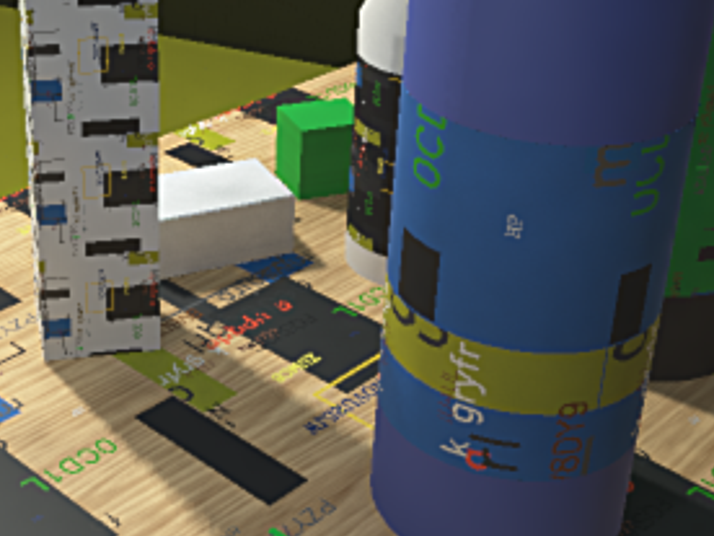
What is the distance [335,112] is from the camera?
680 mm

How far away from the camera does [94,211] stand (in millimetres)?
513

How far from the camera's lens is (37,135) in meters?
0.490

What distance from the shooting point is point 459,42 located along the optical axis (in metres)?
0.375

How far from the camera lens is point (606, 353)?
416mm

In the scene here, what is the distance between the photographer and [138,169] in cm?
50.9

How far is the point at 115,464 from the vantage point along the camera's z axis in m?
0.488
